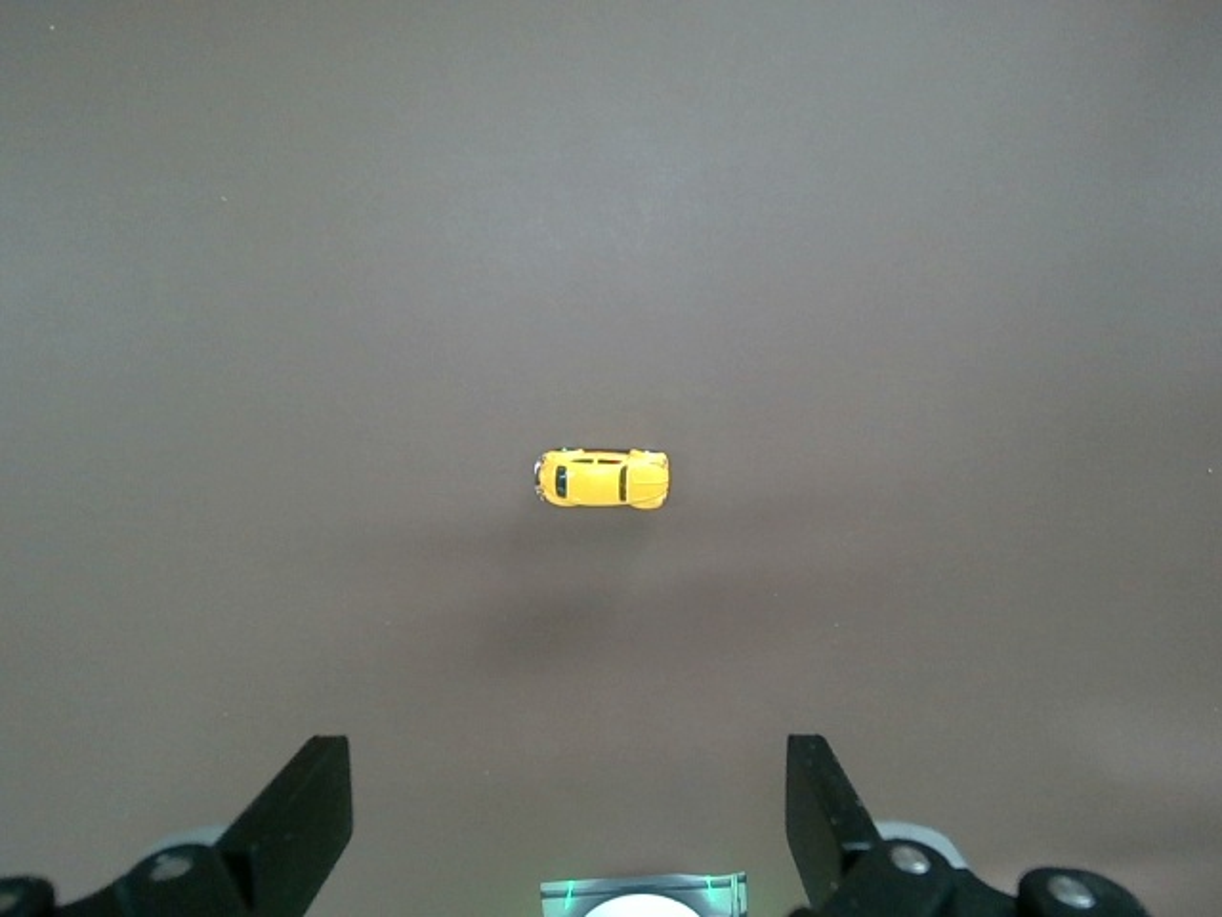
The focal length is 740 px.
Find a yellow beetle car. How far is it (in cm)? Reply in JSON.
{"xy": [569, 476], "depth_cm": 59.4}
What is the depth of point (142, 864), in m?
0.10
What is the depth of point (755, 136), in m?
0.57
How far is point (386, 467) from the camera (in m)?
0.62
